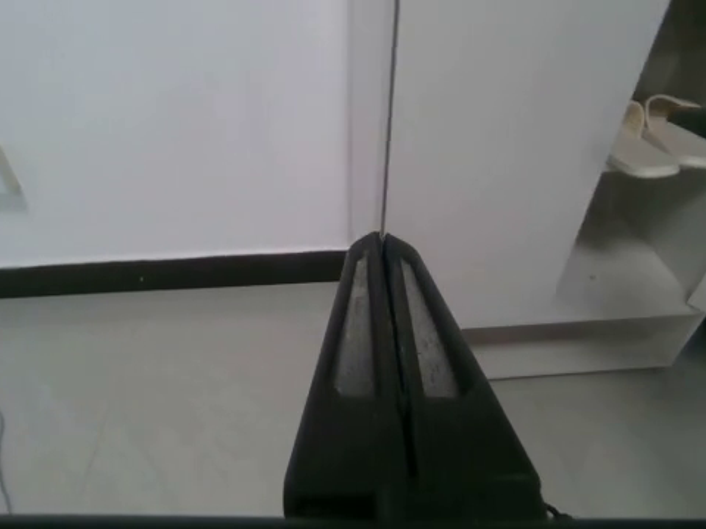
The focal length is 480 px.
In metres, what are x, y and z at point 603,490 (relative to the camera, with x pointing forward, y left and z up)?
(0.725, -0.383, -0.346)

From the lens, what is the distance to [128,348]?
2.821 feet

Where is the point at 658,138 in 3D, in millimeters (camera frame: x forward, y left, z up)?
(687, -436, 180)

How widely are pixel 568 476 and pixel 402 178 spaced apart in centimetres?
54.4

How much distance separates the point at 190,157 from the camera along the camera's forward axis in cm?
81.4

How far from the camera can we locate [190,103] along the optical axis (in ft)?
2.50

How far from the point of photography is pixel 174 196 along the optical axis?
33.51 inches

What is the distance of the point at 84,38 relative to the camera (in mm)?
691

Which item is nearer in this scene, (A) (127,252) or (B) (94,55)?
(B) (94,55)

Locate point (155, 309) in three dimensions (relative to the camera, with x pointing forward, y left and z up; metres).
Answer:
(0.923, 0.392, -0.089)

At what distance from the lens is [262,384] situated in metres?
0.83

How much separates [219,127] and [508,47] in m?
0.49

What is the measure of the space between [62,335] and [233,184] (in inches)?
16.96

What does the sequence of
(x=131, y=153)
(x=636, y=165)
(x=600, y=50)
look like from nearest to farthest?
(x=600, y=50)
(x=636, y=165)
(x=131, y=153)

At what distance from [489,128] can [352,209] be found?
0.35m

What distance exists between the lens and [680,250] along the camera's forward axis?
2.631ft

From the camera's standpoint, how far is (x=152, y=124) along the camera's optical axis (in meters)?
0.77

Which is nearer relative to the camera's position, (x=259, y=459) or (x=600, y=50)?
(x=600, y=50)

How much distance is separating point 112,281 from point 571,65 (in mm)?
859

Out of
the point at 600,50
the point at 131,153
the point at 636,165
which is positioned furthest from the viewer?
the point at 131,153

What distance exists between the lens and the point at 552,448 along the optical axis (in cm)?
77.4

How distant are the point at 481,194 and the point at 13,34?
0.70 m

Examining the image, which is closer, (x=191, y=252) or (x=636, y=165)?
(x=636, y=165)
